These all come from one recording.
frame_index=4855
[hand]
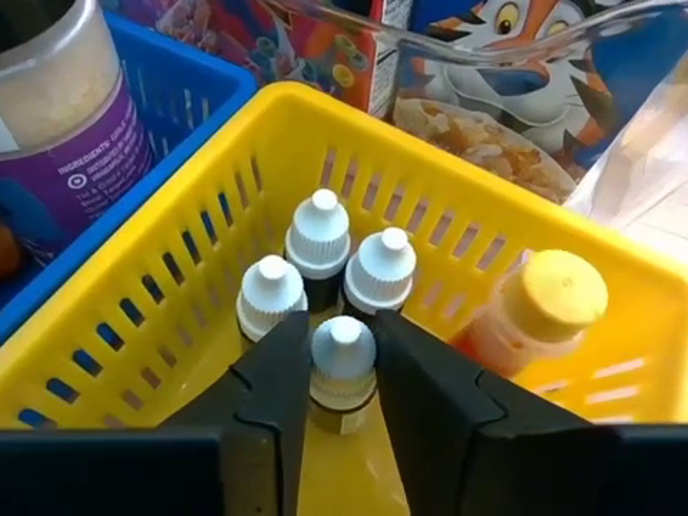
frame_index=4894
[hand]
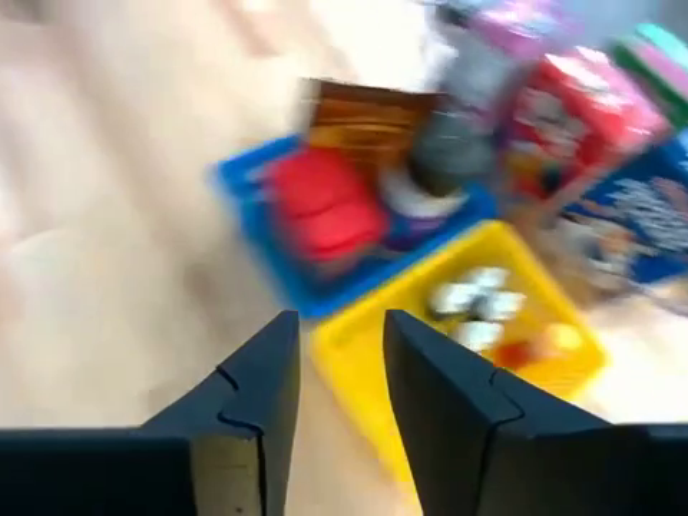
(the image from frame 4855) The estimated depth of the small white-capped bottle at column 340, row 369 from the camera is 10 centimeters.
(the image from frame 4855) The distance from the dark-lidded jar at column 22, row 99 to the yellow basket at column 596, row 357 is 13 centimeters.
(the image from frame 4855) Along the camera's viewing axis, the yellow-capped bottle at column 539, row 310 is 9 centimeters out.
